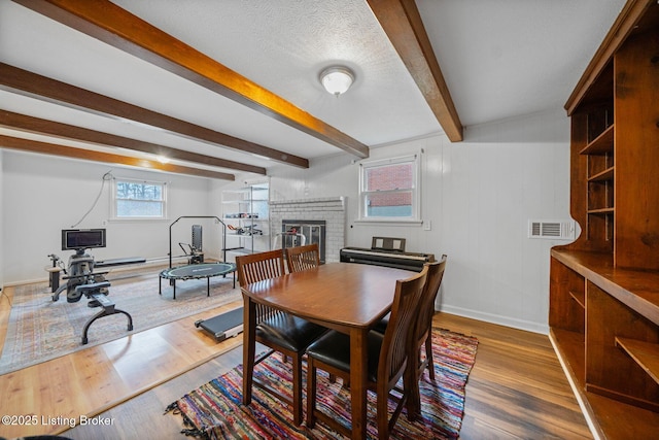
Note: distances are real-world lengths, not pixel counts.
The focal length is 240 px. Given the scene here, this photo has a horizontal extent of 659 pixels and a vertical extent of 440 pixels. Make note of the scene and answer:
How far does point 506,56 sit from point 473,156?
1416 mm

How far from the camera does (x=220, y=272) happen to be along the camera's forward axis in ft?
13.5

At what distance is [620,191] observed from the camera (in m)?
1.38

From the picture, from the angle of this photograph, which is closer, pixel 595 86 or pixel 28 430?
pixel 28 430

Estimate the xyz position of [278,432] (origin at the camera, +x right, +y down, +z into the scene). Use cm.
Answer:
(-30, 125, 145)

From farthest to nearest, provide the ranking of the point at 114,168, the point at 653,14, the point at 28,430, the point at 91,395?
the point at 114,168 > the point at 91,395 > the point at 28,430 > the point at 653,14

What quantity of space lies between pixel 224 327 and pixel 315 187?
113 inches

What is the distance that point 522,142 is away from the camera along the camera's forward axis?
106 inches

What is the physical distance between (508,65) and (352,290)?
202 centimetres

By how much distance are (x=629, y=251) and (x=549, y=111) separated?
1842 millimetres

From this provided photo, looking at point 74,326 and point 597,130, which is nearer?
point 597,130

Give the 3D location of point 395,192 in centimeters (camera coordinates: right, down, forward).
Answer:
(100, -42, 367)

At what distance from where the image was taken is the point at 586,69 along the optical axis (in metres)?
1.83

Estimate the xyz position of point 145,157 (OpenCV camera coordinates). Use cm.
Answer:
(-356, -122, 474)

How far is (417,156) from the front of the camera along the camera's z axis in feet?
11.2

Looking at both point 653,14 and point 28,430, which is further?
point 28,430

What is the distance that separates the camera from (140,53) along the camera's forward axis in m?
1.46

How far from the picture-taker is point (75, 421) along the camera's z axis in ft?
4.89

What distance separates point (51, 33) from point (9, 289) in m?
5.07

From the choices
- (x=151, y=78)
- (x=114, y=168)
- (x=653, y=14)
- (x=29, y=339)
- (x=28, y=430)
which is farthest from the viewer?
(x=114, y=168)

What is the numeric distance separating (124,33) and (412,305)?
212 centimetres

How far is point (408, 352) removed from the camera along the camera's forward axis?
4.84ft

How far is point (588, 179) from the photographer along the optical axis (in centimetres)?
219
